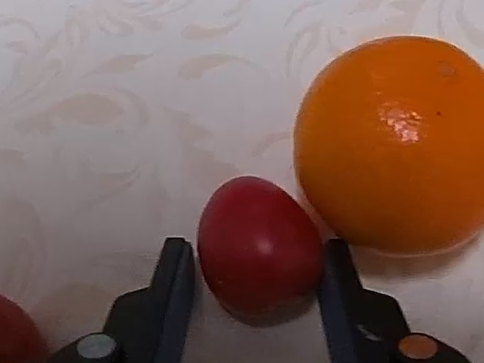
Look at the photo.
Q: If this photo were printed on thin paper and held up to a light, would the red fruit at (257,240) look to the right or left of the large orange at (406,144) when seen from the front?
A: left
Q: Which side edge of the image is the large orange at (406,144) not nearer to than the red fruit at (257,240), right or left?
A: left
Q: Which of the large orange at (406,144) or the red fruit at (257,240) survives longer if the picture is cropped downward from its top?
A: the red fruit
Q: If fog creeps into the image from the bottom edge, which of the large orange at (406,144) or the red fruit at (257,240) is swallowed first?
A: the red fruit
